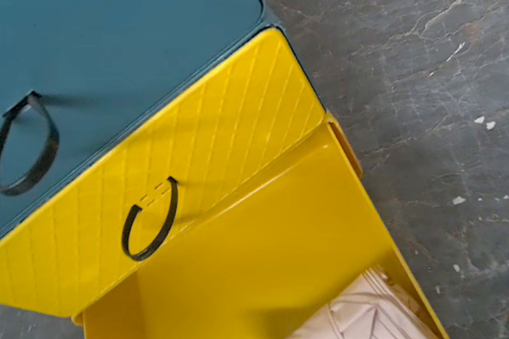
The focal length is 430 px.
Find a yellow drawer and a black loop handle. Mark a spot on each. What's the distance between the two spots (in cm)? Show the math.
Yellow drawer: at (249, 109), depth ≈ 20.4 cm
Black loop handle: at (12, 192), depth ≈ 13.5 cm
Offset across the image ≈ 7.4 cm
Depth offset = 20.4 - 13.5 = 6.9 cm
Distance = sqrt(offset across the image^2 + depth offset^2) = sqrt(7.4^2 + 6.9^2) = 10.1 cm
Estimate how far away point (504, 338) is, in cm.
22.2
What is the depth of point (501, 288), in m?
0.233
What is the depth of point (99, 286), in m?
0.240
